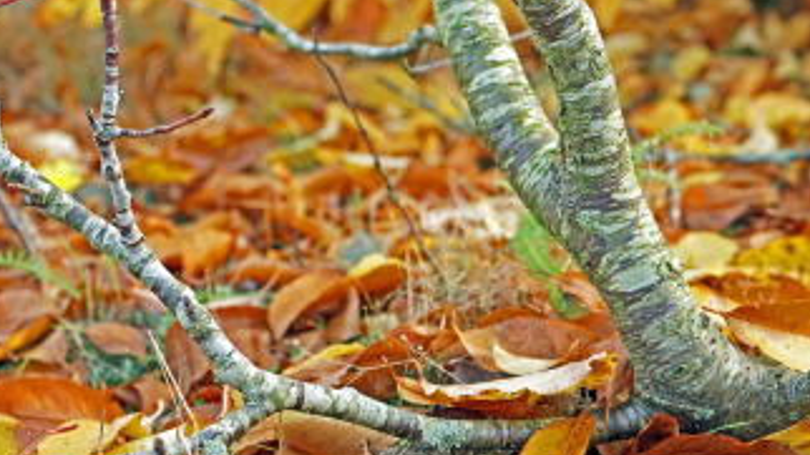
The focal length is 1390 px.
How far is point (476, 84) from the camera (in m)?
0.562
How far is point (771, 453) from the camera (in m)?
0.536
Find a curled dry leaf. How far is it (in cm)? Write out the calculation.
Pixel: (514, 388)
Opposite edges: (408, 400), (612, 373)
Size in pixels = √((612 − 408)² + (400 − 373)²) = 206 px
Actual size ≈ 8.1 cm
Distance from the camera = focal length × actual size ÷ size in pixels = 1390 × 8.1 ÷ 206 = 54.7 cm
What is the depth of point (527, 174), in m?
0.549
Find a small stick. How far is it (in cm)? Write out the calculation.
Pixel: (376, 157)
Opposite edges: (313, 28), (441, 280)
Size in pixels = √((441 − 313)² + (280 − 28)²) = 283 px
Actual size ≈ 14.1 cm
Distance from the camera = focal length × actual size ÷ size in pixels = 1390 × 14.1 ÷ 283 = 69.3 cm
